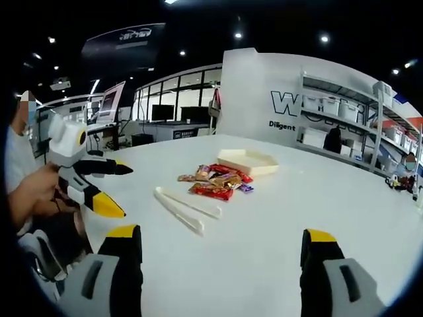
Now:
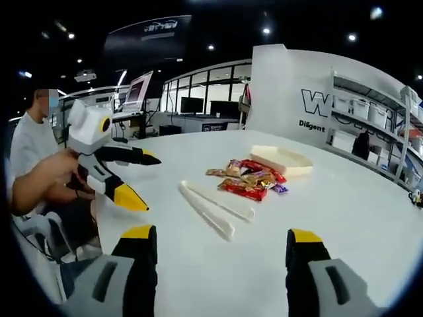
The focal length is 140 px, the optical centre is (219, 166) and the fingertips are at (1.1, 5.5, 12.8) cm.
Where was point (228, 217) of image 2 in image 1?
[199, 216]
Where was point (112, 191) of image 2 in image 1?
[91, 200]
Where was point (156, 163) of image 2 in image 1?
[129, 172]
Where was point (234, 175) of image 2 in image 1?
[202, 179]
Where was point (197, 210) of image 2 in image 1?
[171, 212]
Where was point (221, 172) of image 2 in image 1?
[190, 177]
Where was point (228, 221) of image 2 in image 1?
[199, 220]
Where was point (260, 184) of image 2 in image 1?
[226, 185]
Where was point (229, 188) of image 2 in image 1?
[198, 191]
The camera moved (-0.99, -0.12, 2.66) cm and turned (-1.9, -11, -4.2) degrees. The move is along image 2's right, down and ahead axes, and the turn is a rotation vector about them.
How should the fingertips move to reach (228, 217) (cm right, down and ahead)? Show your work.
Match in image 1: (199, 216)
Lens distortion: small
Without the rotation = (199, 216) rotated by (1.9, 11, 4.2) degrees = (223, 210)
Disparity in y = 210 - 217 = -7 px, too small to triangulate
Estimated depth ≈ 19.0 cm
Right of the camera ≈ 1.3 cm
Down from the camera ≈ 7.2 cm
Offset = (right, down, depth) - fingertips = (1.3, 7.2, 19.0) - (1.1, 5.5, 12.8) = (0.2, 1.7, 6.2) cm
If I closed now, would that point be between the fingertips? no
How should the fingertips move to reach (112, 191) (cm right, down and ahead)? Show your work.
Match in image 1: (91, 200)
Lens distortion: too large to triangulate
Estimated depth ≈ 13.5 cm
Right of the camera ≈ -13.4 cm
Down from the camera ≈ 3.1 cm
Offset = (right, down, depth) - fingertips = (-13.4, 3.1, 13.5) - (1.1, 5.5, 12.8) = (-14.5, -2.4, 0.7) cm
If I closed now, would that point be between the fingertips? no
